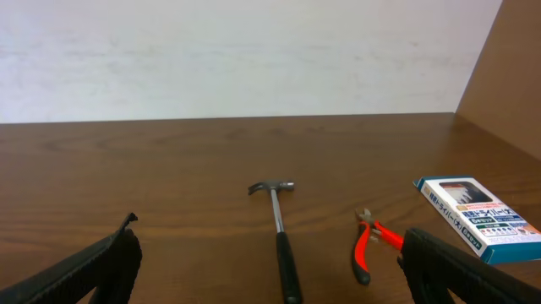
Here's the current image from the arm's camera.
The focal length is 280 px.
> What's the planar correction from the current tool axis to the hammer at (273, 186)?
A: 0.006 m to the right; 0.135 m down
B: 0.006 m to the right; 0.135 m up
A
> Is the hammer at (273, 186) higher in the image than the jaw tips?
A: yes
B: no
A
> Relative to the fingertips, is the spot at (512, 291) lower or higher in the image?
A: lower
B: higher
A
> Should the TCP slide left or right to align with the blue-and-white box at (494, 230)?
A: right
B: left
A
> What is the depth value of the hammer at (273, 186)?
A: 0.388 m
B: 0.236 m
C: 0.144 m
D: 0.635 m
A
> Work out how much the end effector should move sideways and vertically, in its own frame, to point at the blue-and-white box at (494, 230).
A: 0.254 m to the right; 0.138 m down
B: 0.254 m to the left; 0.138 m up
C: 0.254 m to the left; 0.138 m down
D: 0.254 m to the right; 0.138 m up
A
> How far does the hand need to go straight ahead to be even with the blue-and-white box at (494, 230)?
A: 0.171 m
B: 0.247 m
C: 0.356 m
A
